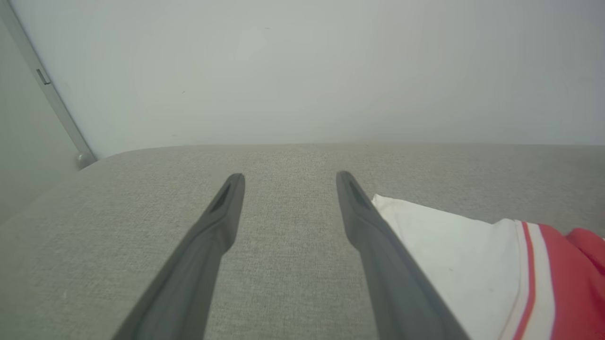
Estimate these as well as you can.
> Estimate the camera's range to the pale wall near [302, 71]. I need it in centimeters. No need to be exact.
48 cm
> Do you think pixel [519, 166] or the white sleeve near [449, 245] is closer to the camera?
the white sleeve near [449, 245]
> From the viewpoint of this shot, is pixel [176, 289] under 10 cm away?
yes
